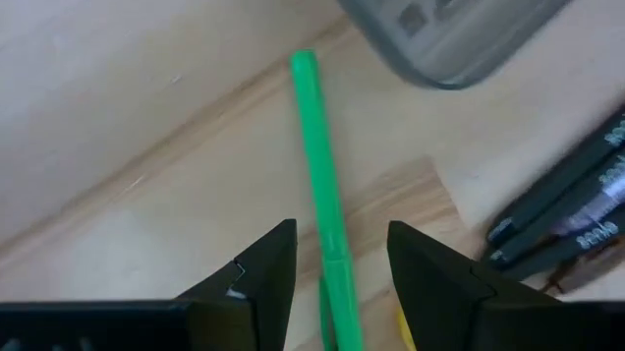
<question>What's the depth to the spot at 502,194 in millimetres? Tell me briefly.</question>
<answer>135 millimeters from the camera.</answer>
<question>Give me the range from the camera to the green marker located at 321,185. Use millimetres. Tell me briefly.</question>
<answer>Approximately 119 millimeters.</answer>
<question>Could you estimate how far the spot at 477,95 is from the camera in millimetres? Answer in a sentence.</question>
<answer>That's 124 millimeters.</answer>
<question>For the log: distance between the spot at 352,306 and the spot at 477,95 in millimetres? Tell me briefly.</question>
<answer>Best guess: 98 millimeters.</answer>
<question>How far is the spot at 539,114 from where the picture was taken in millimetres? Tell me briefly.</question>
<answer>Approximately 130 millimeters.</answer>
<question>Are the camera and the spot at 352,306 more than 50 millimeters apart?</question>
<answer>Yes</answer>
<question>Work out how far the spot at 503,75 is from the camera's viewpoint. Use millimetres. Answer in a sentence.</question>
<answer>I'd say 124 millimeters.</answer>
